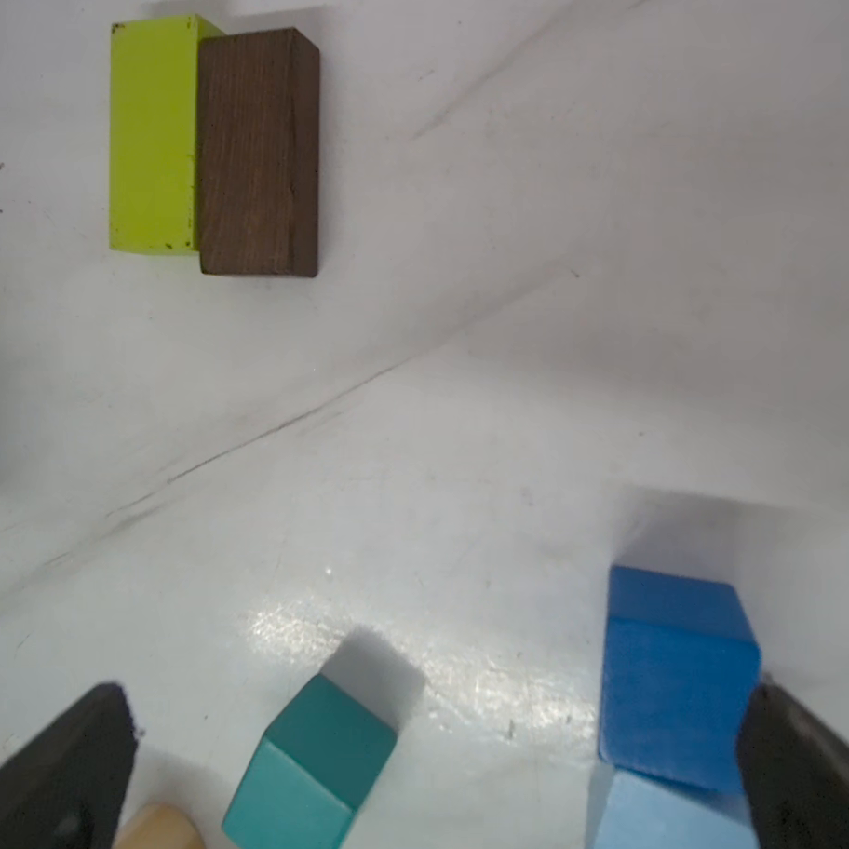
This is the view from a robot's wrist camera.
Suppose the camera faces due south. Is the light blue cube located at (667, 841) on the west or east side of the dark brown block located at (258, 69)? west
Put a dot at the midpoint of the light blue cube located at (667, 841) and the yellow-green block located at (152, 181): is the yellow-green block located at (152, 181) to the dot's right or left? left
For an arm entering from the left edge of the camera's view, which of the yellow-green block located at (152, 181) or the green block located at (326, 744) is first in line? the yellow-green block
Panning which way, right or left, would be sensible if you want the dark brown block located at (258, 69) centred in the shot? left
